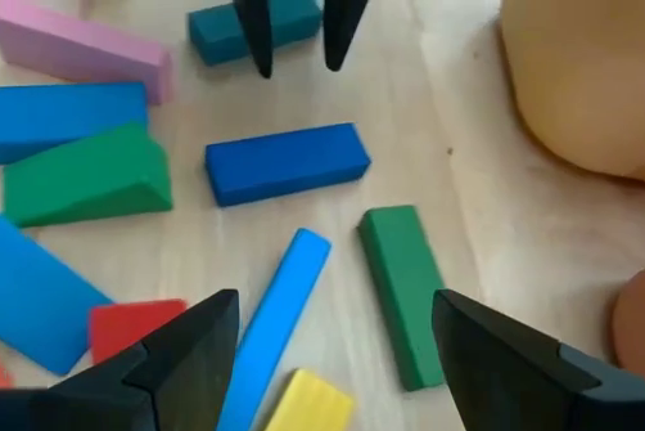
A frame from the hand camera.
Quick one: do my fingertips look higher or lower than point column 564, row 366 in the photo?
higher
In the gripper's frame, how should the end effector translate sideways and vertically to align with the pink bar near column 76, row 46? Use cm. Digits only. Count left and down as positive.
10.3, -6.7
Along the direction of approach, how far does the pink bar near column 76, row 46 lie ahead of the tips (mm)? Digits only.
93
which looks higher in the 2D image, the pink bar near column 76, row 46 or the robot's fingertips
the pink bar near column 76, row 46
